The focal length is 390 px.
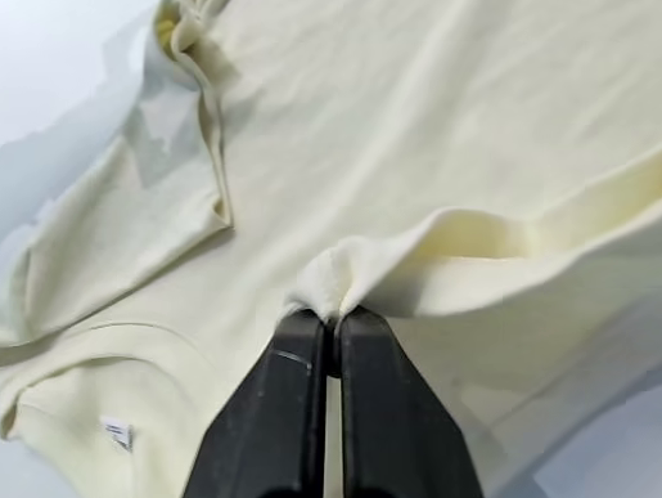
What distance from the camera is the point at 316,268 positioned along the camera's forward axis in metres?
0.10

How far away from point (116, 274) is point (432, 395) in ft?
0.70

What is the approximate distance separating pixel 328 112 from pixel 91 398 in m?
0.19

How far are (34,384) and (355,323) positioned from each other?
0.739 ft

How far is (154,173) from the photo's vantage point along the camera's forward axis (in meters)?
0.24

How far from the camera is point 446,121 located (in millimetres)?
184

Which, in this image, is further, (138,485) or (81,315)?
(81,315)

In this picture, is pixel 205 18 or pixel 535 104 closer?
pixel 535 104

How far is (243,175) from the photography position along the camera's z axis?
22.4cm

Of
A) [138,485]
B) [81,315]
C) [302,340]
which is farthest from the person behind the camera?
[81,315]

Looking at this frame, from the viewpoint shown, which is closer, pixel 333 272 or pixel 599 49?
pixel 333 272

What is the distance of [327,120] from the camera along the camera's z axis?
0.21 metres

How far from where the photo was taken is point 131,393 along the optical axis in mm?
192

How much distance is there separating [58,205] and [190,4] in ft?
0.52

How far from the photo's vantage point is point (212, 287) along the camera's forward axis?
0.668ft

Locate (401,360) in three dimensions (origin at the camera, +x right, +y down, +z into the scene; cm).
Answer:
(1.3, 2.0, 6.8)

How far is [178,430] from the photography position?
173mm

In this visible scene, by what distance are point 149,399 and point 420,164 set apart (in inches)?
6.74

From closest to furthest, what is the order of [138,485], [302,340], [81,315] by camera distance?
[302,340], [138,485], [81,315]

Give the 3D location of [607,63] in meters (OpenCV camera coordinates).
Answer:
(0.114, -0.076, 0.167)

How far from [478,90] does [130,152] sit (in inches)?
7.93

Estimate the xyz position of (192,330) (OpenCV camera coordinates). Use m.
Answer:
(-0.071, 0.041, 0.196)

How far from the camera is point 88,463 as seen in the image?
182mm
